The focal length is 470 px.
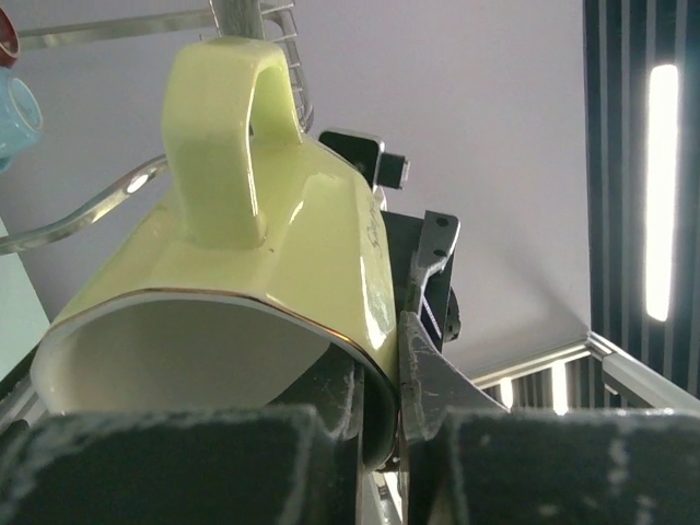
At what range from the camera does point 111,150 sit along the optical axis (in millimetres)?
706

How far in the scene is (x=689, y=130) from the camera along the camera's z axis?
1831mm

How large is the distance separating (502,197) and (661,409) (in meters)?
0.45

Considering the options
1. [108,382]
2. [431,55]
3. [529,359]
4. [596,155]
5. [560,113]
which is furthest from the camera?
[596,155]

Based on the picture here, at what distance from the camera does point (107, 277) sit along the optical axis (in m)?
0.11

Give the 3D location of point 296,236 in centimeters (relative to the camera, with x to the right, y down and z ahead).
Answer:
(-1.2, -0.6, 11.0)

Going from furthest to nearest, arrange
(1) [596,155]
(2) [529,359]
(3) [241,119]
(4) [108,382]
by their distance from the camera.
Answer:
(1) [596,155] → (2) [529,359] → (4) [108,382] → (3) [241,119]

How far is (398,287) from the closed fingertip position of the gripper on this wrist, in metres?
0.12

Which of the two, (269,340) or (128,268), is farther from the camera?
(269,340)

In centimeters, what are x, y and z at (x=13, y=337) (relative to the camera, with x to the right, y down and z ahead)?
(-41.2, 9.2, 61.5)

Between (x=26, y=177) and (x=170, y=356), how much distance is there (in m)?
0.70

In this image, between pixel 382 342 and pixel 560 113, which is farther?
pixel 560 113

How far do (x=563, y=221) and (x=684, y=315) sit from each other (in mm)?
1698

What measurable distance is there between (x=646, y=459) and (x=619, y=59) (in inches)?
103.06

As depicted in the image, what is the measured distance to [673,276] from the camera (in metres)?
2.09

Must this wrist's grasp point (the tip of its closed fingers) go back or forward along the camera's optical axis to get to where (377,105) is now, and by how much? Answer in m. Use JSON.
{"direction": "forward", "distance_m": 0.621}

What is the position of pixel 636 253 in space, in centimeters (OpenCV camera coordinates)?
(147.5, -4.8, 228.6)

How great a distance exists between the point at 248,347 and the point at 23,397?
59.6 cm

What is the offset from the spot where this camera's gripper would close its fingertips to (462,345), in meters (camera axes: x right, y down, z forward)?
(0.214, 0.148, 0.779)

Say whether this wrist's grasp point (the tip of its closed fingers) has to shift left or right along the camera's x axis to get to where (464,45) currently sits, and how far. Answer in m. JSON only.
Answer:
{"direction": "right", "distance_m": 0.178}

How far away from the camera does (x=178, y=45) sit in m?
0.68

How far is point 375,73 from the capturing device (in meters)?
0.76

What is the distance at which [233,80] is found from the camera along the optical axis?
0.297 ft

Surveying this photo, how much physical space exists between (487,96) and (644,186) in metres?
1.80

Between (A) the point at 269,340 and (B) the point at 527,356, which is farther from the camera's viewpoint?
(B) the point at 527,356

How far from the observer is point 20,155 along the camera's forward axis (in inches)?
27.18

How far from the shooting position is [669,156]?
76.62 inches
